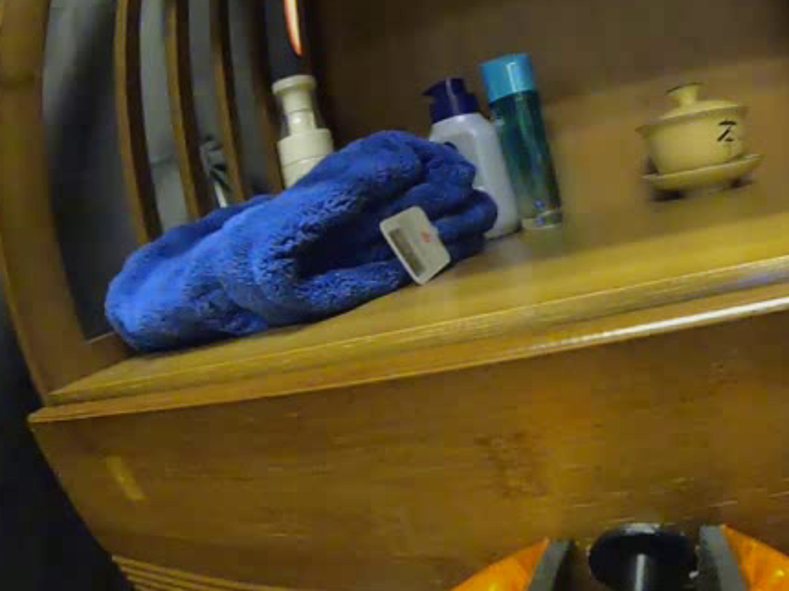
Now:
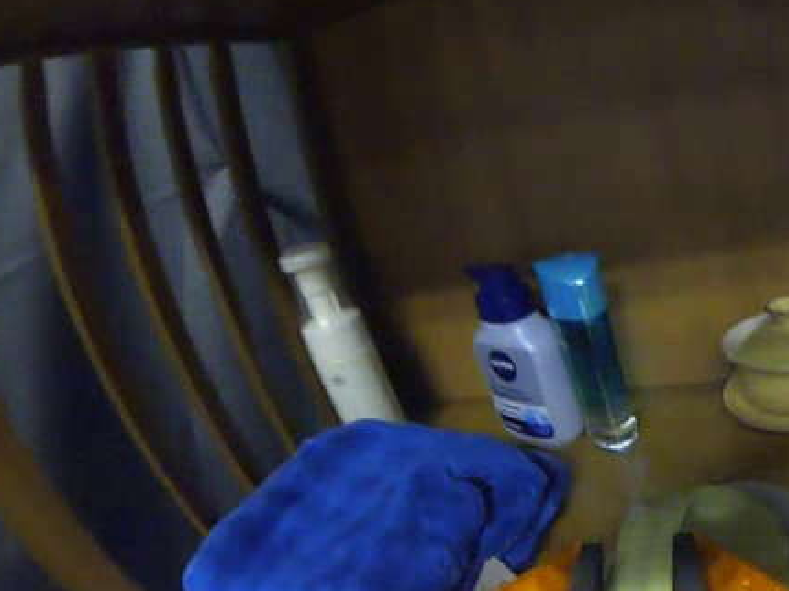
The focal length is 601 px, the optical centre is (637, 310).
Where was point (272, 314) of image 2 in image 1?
[259, 139]
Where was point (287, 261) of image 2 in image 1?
[278, 83]
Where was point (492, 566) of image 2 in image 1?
[416, 213]
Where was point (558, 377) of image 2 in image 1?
[494, 157]
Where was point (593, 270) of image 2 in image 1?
[524, 62]
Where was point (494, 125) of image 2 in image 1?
[454, 10]
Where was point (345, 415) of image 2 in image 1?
hidden
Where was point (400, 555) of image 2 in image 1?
[339, 165]
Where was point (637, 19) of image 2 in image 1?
out of view
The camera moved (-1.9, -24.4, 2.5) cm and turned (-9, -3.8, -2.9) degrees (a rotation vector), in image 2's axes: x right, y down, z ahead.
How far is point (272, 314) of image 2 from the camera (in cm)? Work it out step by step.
In image 1: (259, 139)
Lens distortion: too large to triangulate
Depth by eye ≈ 35.2 cm
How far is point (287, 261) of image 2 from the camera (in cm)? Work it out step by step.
In image 1: (278, 83)
Lens distortion: too large to triangulate
Depth by eye ≈ 33.9 cm
